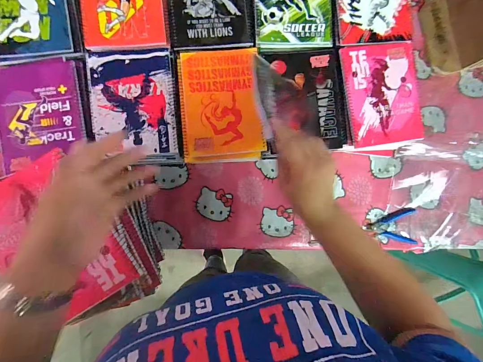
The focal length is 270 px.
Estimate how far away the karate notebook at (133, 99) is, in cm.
50.5
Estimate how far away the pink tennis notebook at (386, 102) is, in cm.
53.9
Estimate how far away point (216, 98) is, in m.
0.511
